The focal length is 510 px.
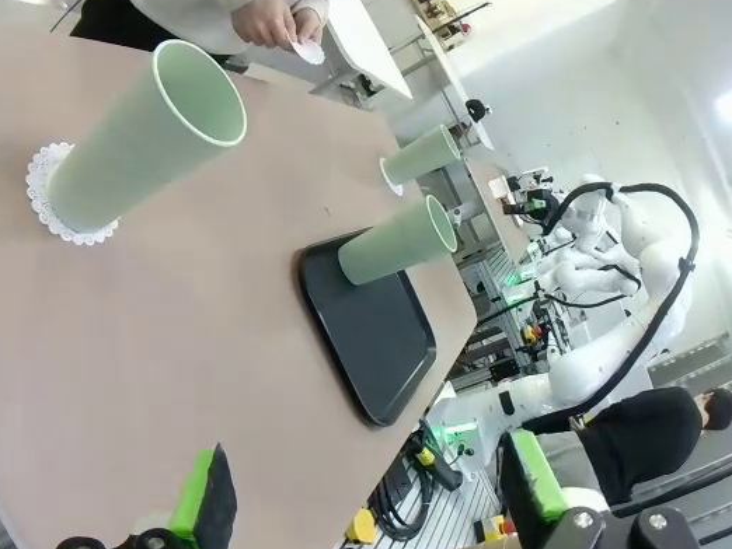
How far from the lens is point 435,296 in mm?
1078

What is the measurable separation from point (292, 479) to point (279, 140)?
47.8cm

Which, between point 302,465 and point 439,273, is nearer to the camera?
point 302,465

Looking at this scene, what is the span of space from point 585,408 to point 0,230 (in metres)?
1.109

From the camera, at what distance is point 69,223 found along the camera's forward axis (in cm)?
35.4

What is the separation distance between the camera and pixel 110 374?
0.349 metres

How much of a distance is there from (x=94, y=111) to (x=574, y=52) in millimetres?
4778

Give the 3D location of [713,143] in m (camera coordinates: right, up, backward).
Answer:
(2.740, 1.043, -3.271)

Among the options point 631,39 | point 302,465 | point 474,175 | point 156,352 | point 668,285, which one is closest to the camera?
point 156,352

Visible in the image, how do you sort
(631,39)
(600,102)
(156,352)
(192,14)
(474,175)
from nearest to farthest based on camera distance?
1. (156,352)
2. (192,14)
3. (474,175)
4. (631,39)
5. (600,102)

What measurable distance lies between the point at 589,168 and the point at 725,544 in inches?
155.08

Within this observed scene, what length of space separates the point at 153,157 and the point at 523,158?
17.915ft

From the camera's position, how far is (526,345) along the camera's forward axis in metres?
2.616

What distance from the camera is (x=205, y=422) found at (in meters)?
0.416

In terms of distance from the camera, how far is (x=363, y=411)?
2.072 feet

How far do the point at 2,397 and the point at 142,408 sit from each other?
0.392 ft

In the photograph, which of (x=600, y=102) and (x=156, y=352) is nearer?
(x=156, y=352)

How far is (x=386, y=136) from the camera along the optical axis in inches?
47.67

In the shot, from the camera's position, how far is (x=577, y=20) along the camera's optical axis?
11.526 feet

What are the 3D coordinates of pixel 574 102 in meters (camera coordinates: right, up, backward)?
(2.228, 1.848, -4.931)

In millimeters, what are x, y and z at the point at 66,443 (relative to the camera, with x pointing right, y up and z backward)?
(-205, -115, -293)

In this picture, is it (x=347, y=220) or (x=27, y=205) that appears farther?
(x=347, y=220)

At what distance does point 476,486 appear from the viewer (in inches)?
48.55
